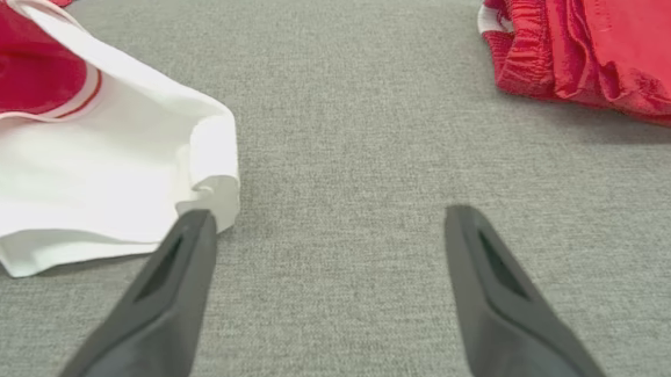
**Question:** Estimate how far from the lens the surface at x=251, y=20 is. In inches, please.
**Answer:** 13.8 in, roughly.

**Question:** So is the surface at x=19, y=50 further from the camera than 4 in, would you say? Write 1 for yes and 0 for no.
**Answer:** 1

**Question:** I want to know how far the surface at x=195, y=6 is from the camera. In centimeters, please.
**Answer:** It's about 37.7 cm away.

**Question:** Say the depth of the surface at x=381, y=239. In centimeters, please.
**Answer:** Around 21.0 cm.

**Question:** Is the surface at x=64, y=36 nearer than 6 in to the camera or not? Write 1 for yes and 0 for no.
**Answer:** 0

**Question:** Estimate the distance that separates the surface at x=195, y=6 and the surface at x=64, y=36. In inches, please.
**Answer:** approx 7.2 in

